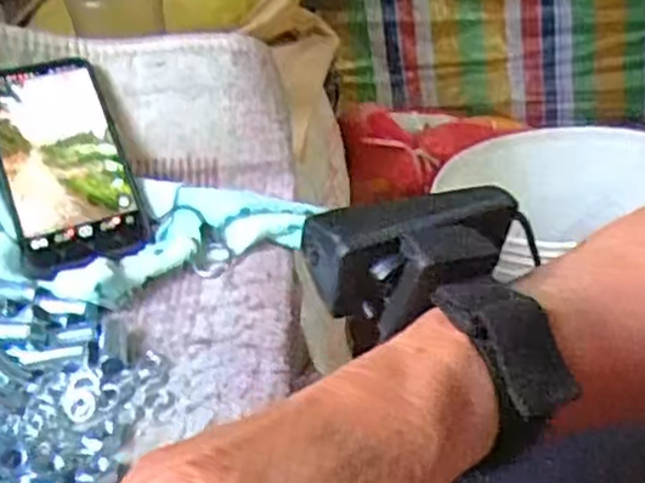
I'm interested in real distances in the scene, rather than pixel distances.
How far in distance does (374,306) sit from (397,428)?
0.07 m

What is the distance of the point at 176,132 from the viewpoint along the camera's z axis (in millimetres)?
553

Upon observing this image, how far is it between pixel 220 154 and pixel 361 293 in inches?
12.45

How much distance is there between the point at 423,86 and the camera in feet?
4.52

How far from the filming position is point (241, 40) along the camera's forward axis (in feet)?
1.85

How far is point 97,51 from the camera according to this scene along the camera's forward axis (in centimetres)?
57.2

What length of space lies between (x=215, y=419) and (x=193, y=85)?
0.27m

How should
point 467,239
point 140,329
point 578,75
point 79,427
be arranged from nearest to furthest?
point 467,239 → point 79,427 → point 140,329 → point 578,75

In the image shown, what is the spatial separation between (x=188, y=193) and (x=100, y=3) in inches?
9.72

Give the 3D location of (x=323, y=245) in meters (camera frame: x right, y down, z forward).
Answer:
(0.001, 0.001, 0.255)

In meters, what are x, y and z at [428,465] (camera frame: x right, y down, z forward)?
(0.026, 0.055, 0.194)

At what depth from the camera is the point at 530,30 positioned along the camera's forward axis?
1304 mm

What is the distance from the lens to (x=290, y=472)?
0.573 ft

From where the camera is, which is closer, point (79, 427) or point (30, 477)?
point (30, 477)

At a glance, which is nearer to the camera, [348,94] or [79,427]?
[79,427]

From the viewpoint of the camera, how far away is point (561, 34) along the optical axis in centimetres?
129.0

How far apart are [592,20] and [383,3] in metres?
0.34

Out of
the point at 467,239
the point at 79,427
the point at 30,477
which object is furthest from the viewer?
the point at 79,427

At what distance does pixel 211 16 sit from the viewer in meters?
0.99

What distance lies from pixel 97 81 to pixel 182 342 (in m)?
0.23

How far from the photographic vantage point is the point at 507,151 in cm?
92.1

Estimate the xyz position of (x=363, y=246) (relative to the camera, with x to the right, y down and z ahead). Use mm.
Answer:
(13, 2, 246)

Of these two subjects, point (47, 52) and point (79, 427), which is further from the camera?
point (47, 52)
